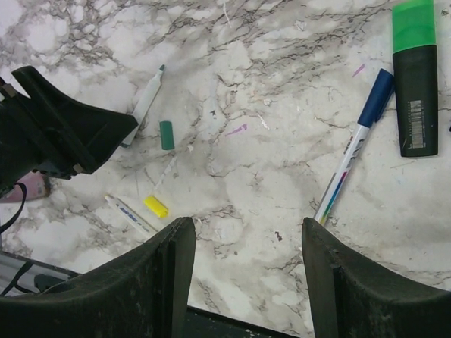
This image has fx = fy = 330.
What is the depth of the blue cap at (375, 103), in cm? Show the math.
Actual span ≈ 4.0 cm
Edge pixels: (366, 126), (390, 73)
Span in the image = √((390 − 366)² + (126 − 73)²) = 58 px
Distance from the camera = focal length × actual span ÷ span in the image = 330 × 4.0 ÷ 58 = 22.8 cm
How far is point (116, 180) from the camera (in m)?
0.418
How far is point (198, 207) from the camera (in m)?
0.349
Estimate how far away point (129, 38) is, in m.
0.383
